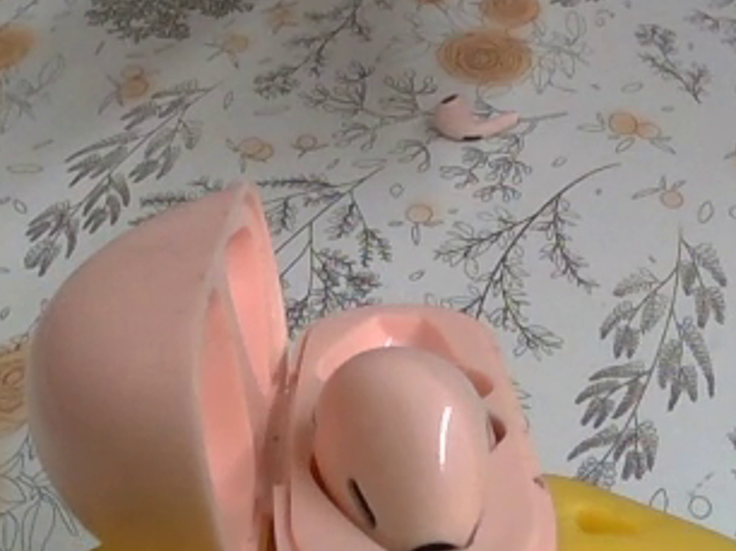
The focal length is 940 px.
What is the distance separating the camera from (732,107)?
36.0 cm

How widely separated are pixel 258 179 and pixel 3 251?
0.087 m

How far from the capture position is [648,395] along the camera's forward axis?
272mm

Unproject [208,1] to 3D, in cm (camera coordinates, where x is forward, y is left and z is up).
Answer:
(40.9, 7.1, 12.2)

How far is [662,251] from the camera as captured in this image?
310mm

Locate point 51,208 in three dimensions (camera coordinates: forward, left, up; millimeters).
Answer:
(322, 108, 23)

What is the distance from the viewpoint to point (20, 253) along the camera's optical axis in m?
0.308

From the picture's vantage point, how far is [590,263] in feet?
1.002

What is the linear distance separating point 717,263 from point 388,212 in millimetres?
110

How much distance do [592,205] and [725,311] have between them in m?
0.058

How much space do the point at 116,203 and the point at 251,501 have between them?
271 millimetres

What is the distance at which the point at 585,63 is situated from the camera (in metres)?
0.378

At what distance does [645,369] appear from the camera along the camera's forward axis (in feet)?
0.913

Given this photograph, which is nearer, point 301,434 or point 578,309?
point 301,434

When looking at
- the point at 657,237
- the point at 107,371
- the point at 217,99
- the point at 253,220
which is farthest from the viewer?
the point at 217,99

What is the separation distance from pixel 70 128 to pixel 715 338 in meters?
0.238

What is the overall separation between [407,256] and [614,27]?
0.538 feet

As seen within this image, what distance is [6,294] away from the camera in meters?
0.297

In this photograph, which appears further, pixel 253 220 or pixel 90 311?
pixel 253 220

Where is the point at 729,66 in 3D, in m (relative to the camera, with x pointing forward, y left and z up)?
(0.379, -0.151, 0.087)

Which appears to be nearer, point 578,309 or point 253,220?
point 253,220

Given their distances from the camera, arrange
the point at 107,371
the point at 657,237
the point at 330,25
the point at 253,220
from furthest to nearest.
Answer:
the point at 330,25
the point at 657,237
the point at 253,220
the point at 107,371

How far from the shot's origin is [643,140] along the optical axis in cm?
34.7
